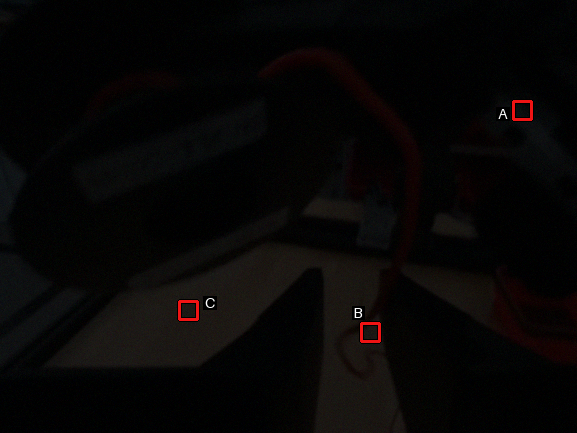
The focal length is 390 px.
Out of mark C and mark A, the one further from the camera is mark C.
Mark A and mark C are 44.2 centimetres apart.
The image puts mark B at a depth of 44.9 centimetres.
